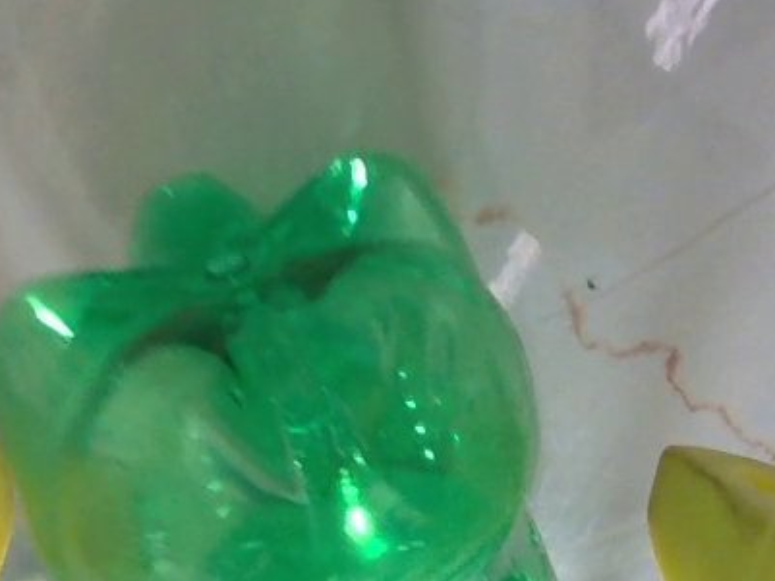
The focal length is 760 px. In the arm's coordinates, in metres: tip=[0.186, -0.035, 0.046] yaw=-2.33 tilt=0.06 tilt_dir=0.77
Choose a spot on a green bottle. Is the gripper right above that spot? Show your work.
Green bottle: pixel (271, 431)
Spot straight below the gripper: (331, 481)
Gap right in the image ≈ -0.006 m
Gap up in the image ≈ 0.014 m
Image right, in the arm's axes = (cos(yaw), sin(yaw)) = (cos(-2.33), sin(-2.33)) = (-0.688, -0.725)
Image up, in the arm's axes = (-sin(yaw), cos(yaw)) = (0.725, -0.688)
Move = gap right · image right + gap up · image up = -0.006 · (-0.688, -0.725) + 0.014 · (0.725, -0.688) = (0.014, -0.005) m
Target = tip + move = (0.186, -0.035) + (0.014, -0.005) = (0.200, -0.040) m
Distance to move = √(0.014² + (-0.005)²) = 0.015 m
Lined up (within 0.02 m)? 0.015 < 0.02, so yes
